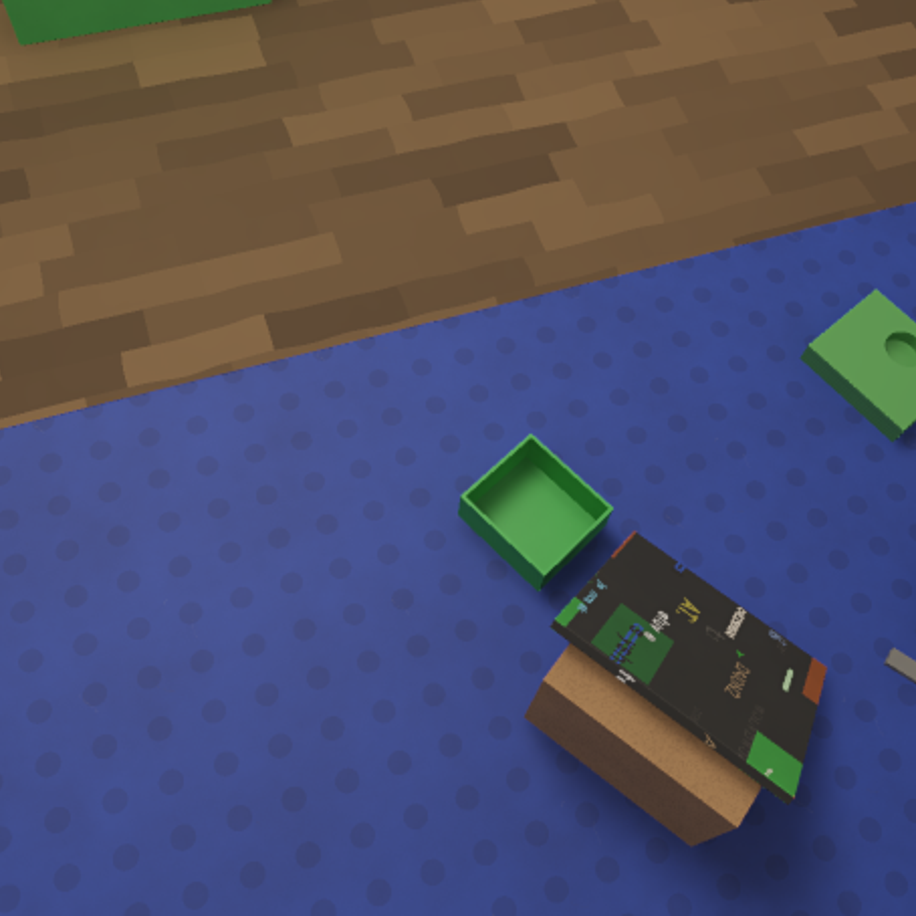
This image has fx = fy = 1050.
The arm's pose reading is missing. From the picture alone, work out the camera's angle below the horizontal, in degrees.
64
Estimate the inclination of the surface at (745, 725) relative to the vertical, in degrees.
48
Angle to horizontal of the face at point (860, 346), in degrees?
0
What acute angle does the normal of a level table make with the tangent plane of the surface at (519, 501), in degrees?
90
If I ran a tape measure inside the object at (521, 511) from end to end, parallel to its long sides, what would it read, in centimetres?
6
